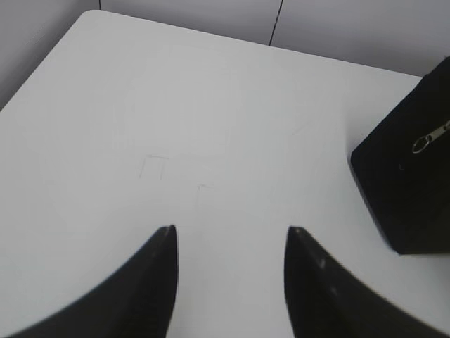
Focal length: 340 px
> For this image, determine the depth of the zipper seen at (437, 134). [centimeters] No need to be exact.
Approx. 33 cm
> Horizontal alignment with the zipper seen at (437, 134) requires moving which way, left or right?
Right
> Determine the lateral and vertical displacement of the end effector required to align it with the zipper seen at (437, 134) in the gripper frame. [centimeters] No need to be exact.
20 cm to the right and 2 cm down
